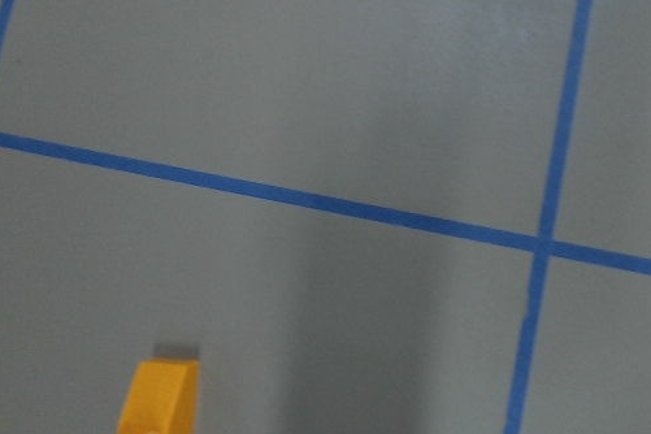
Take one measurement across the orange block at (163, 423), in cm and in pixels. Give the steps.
True size ≈ 4.6 cm
Edges: (120, 419), (194, 426)
Size in the image = √((194 - 120)² + (426 - 419)²) = 74 px
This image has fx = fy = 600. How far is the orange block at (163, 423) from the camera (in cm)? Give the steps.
Depth = focal length · true size / size in the image = 600 · 4.6 / 74 = 37.3 cm
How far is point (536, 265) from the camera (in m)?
0.38
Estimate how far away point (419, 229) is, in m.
0.39
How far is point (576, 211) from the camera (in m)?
0.38
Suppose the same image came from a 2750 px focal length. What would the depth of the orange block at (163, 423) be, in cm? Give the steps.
Depth = focal length · true size / size in the image = 2750 · 4.6 / 74 = 170.9 cm
